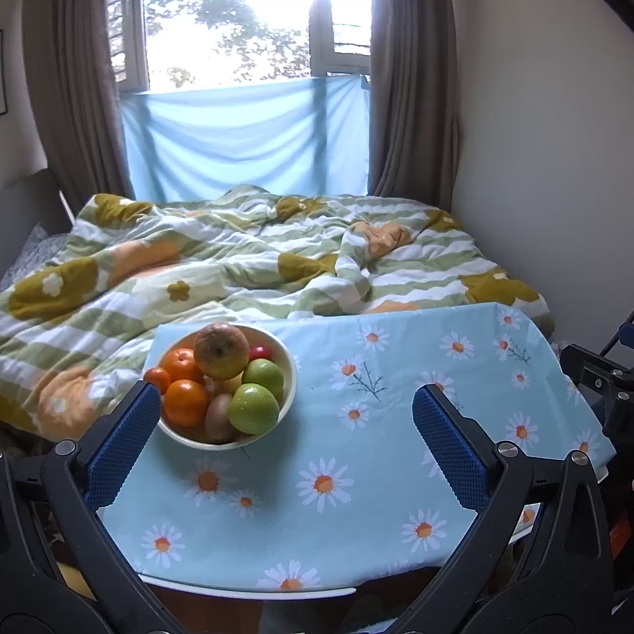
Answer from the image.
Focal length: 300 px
the large brownish apple at 221,348 est. width: 69 millimeters
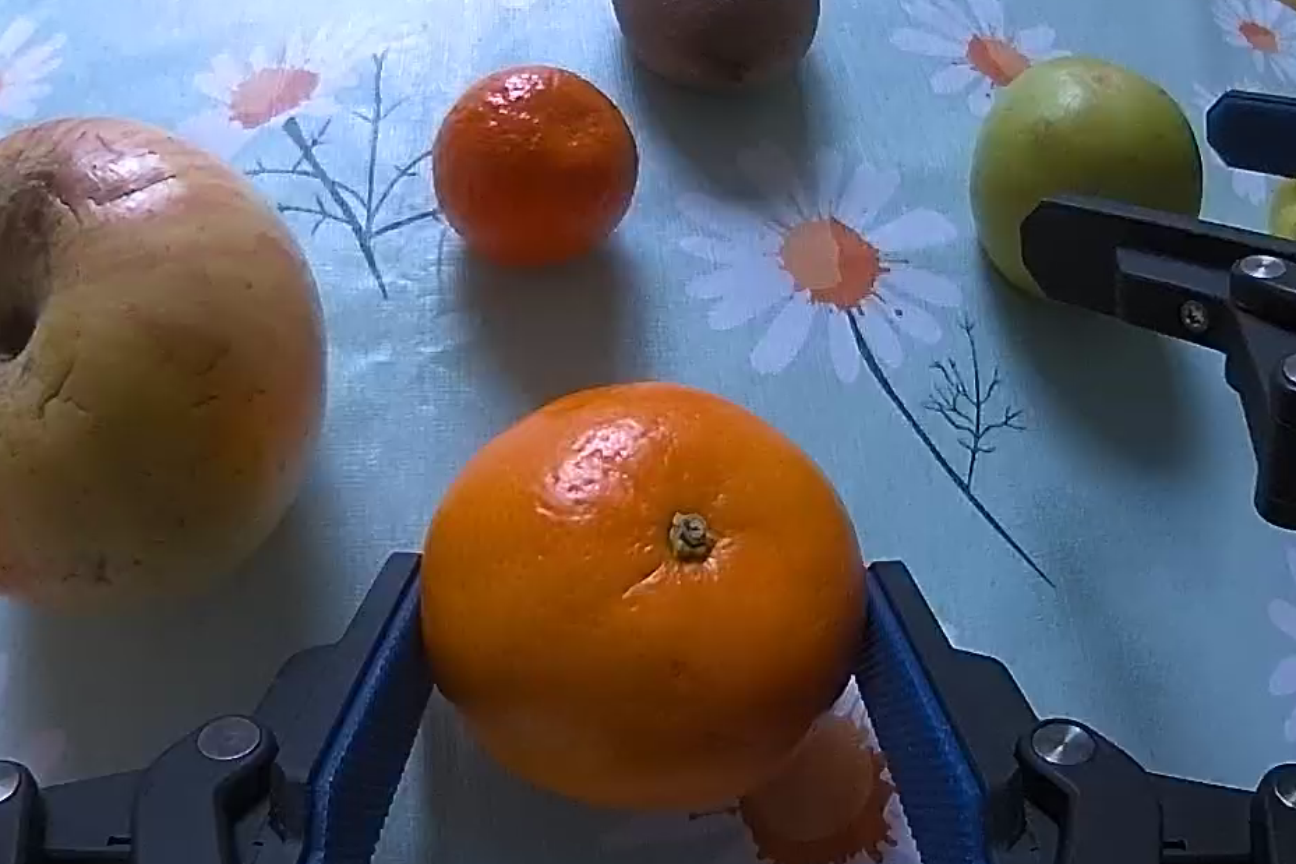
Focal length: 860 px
the small orange fruit at 643,574 est. width: 52 millimeters
